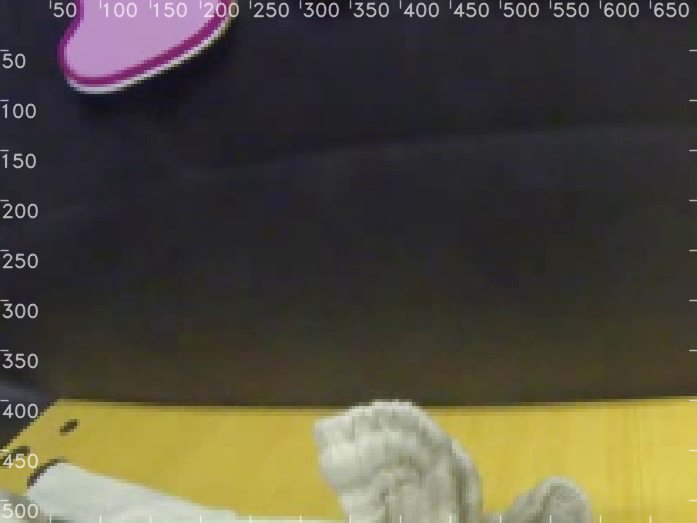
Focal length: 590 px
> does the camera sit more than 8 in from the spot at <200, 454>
Yes.
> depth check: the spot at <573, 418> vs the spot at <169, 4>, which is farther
spot at <573, 418>
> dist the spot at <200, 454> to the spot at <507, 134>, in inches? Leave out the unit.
15.0
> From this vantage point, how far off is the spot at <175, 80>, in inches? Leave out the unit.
11.3
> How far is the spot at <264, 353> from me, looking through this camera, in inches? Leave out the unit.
16.6
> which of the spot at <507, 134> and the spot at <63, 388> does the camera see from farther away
spot at <63, 388>
